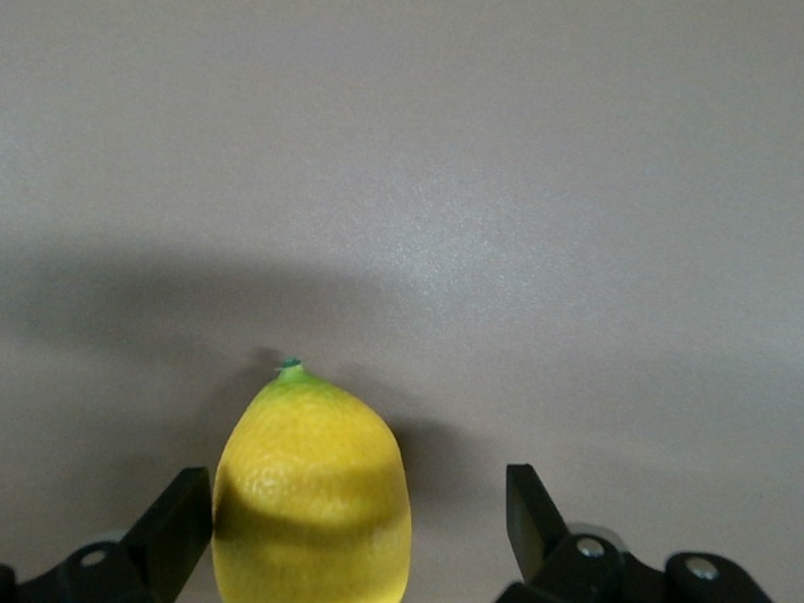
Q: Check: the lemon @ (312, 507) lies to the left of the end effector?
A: Yep.
